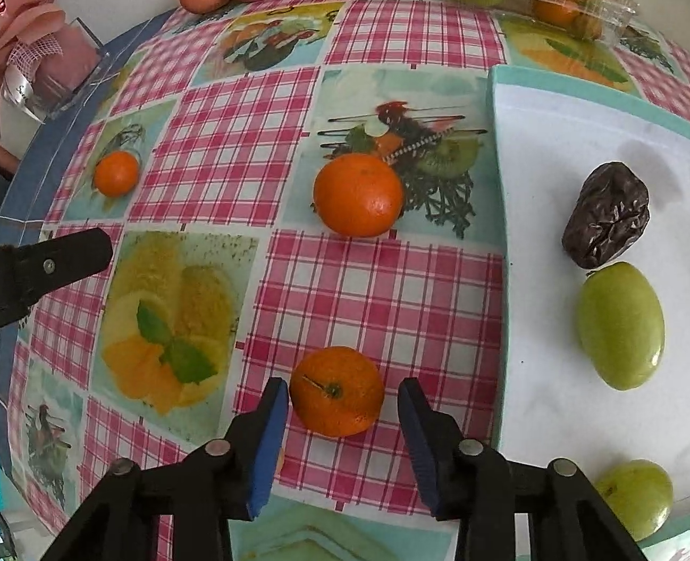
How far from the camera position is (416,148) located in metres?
0.165

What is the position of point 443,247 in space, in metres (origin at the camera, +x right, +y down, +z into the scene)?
(0.046, -0.016, 0.147)

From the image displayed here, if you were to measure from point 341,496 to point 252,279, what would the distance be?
0.115 metres

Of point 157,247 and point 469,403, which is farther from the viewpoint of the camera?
point 157,247

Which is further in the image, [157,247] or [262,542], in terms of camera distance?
[157,247]

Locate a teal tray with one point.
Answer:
(496,150)

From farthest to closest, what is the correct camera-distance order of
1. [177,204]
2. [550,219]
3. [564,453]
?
[177,204] → [550,219] → [564,453]

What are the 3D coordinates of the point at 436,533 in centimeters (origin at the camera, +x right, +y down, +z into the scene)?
(4.3, 11.4, 11.2)

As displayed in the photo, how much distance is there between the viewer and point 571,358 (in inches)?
4.63

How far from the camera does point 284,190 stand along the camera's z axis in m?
0.174

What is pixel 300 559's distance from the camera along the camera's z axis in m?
0.117

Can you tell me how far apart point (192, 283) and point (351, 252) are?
0.298ft

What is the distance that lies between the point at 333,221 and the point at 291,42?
0.186 m

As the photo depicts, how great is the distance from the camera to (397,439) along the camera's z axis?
0.129m

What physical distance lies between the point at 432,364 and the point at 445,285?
1.41 inches

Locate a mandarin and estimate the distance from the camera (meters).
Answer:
[336,388], 0.112 meters

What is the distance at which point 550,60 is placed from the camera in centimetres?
15.9

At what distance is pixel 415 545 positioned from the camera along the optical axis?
0.112 meters

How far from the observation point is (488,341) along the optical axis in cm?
13.2
